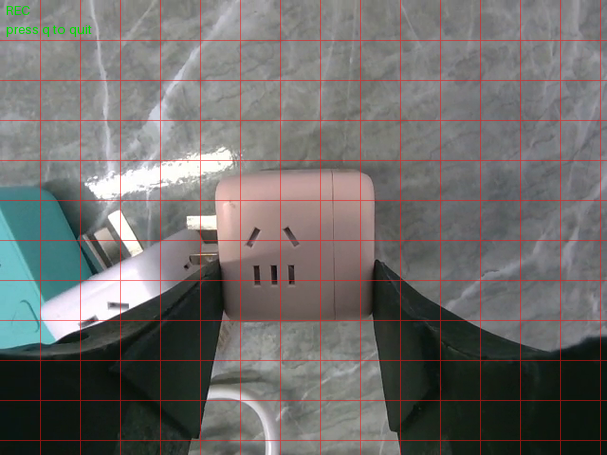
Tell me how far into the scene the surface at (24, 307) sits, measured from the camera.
about 0.161 m
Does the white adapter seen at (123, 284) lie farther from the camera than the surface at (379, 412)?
no
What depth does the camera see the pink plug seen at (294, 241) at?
about 0.134 m
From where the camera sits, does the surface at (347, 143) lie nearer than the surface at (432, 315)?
no
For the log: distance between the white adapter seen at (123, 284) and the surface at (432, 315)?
about 0.110 m
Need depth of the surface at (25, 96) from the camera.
about 0.183 m
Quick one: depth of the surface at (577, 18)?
about 0.170 m
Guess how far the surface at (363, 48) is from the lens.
about 0.174 m
